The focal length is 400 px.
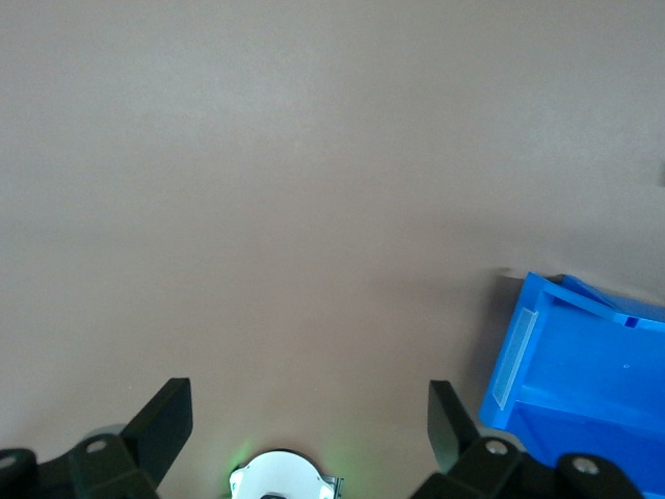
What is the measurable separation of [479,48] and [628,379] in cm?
54.4

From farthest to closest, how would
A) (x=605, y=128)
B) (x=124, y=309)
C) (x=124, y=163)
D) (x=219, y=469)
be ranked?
1. (x=219, y=469)
2. (x=124, y=309)
3. (x=124, y=163)
4. (x=605, y=128)

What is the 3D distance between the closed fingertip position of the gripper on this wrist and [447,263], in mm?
464

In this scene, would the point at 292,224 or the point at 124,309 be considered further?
the point at 124,309

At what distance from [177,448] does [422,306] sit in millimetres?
507

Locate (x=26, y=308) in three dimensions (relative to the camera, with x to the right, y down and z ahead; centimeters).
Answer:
(-51.0, 9.0, 65.9)

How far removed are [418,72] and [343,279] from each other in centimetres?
30.5

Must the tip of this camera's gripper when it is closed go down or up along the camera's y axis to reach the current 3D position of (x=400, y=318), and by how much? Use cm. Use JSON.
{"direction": "down", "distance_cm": 3.7}

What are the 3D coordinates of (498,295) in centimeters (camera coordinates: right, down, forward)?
(24.2, 6.2, 59.9)

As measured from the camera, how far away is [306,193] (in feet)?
1.91

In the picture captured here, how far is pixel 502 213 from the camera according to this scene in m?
0.57

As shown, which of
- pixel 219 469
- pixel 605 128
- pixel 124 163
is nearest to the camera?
pixel 605 128

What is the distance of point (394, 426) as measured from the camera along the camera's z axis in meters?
0.67

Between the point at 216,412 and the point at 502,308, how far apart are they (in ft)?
1.63

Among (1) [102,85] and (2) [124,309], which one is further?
(2) [124,309]

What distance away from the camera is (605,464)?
0.10 m

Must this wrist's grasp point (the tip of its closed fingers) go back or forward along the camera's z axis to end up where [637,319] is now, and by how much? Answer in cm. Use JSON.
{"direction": "forward", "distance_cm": 28.6}

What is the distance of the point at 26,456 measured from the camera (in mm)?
100

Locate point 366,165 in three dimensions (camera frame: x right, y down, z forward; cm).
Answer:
(4.3, -12.4, 56.6)

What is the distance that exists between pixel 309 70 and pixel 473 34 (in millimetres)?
218

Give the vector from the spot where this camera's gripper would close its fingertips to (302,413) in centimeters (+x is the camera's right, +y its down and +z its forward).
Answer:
(-4.5, 20.4, 50.7)

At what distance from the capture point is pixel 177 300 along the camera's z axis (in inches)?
25.10

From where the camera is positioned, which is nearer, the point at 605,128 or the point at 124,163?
the point at 605,128

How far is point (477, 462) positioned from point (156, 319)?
2.101 ft

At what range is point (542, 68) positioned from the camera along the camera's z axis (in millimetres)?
520

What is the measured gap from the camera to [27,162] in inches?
23.57

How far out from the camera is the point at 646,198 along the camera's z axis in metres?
0.55
